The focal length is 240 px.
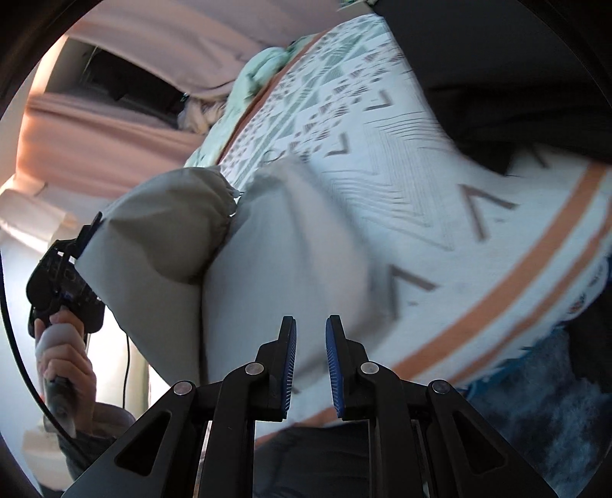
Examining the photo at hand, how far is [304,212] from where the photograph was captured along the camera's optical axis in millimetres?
253

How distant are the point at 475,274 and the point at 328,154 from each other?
23.3 cm

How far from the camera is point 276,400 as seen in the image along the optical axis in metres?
0.066

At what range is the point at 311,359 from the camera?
0.197 m

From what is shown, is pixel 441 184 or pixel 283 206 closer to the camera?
pixel 441 184

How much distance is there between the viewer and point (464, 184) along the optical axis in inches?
5.35

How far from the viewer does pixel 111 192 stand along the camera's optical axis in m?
1.362

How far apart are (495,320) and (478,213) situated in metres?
0.070

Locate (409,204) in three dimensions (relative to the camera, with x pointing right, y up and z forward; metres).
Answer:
(0.079, 0.048, 0.170)

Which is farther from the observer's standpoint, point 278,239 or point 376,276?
point 278,239

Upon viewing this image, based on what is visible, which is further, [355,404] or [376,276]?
[376,276]

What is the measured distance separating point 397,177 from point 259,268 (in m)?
0.184

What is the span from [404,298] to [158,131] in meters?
1.771

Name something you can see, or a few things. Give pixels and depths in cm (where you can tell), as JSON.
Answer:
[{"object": "cover", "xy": [478, 238], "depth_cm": 12.2}, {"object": "blue fluffy textile", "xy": [543, 402]}]

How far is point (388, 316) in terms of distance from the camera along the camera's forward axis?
157 mm

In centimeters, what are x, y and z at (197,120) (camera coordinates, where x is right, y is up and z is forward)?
(-75.4, 98.1, 125.1)

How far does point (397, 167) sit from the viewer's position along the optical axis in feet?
0.620

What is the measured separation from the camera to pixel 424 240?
153 mm
